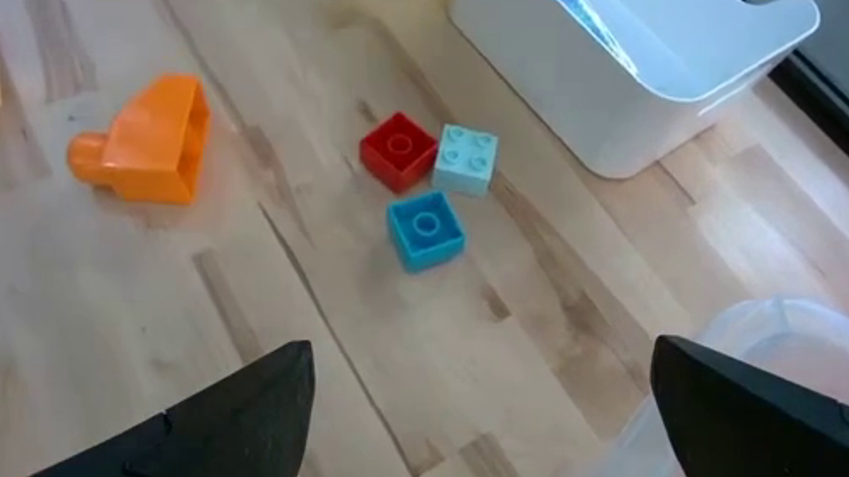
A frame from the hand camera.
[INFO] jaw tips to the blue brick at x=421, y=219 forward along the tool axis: 18.3 centimeters.
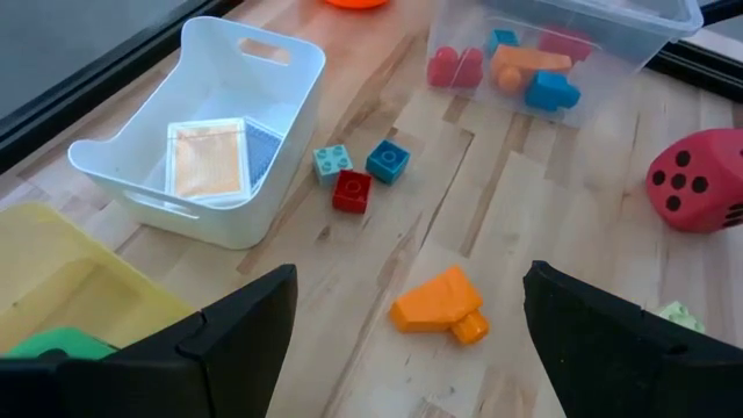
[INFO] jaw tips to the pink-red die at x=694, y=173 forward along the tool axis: 26.2 centimeters.
